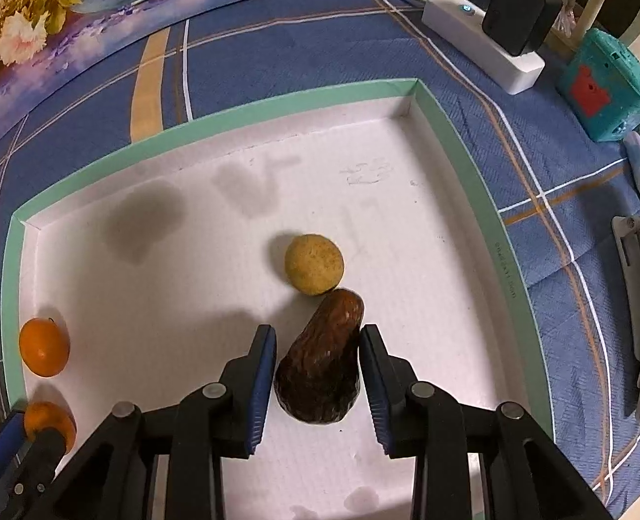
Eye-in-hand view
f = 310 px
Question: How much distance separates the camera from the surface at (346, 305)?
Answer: 116 millimeters.

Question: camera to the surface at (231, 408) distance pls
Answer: 73 millimeters.

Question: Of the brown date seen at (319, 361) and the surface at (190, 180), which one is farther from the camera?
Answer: The surface at (190, 180).

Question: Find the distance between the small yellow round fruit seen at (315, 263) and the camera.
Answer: 124 millimeters.

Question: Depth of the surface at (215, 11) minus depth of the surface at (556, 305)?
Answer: 86 millimeters.

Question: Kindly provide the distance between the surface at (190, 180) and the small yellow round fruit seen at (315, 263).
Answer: 94 millimeters.

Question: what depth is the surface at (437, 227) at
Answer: 149 millimeters.

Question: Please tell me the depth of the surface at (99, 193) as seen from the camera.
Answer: 156 millimeters.

